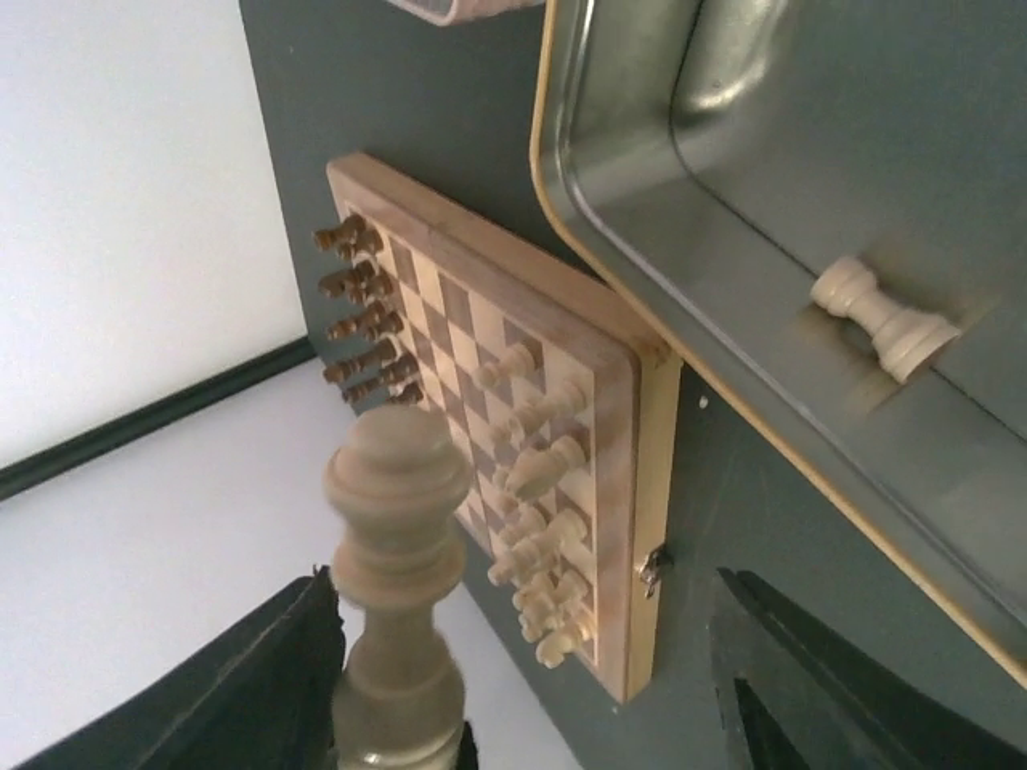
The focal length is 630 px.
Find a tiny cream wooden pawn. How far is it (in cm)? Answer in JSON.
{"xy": [397, 482], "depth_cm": 6.4}
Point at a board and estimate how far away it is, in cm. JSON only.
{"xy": [472, 289], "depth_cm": 30.6}
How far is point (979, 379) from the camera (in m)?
0.147
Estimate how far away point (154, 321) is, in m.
0.753
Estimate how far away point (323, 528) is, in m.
0.857
